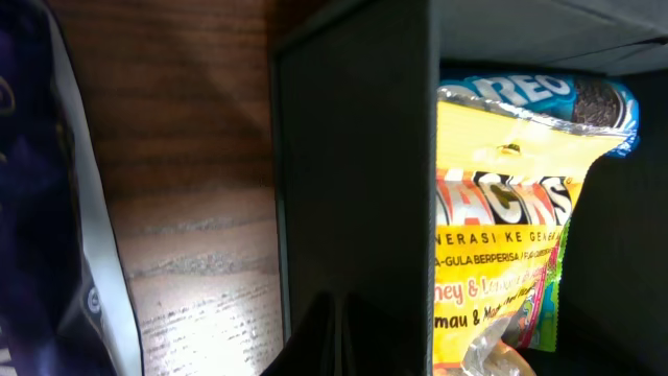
Operator: please estimate depth for the point at (x=456, y=85)
[a] 5.8 centimetres
[b] 8.6 centimetres
[c] 12.5 centimetres
Robot: [c]
Operator: Depth of the point at (x=479, y=212) from the viewer?
[a] 19.2 centimetres
[b] 11.1 centimetres
[c] 33.5 centimetres
Robot: [b]
Operator: What's the camera's distance to the point at (x=79, y=218)?
[a] 80.2 centimetres
[b] 9.6 centimetres
[c] 19.5 centimetres
[d] 39.6 centimetres
Robot: [b]
Operator: Which is closer: the point at (x=396, y=78), the point at (x=453, y=224)?
[a] the point at (x=453, y=224)
[b] the point at (x=396, y=78)
Robot: [b]
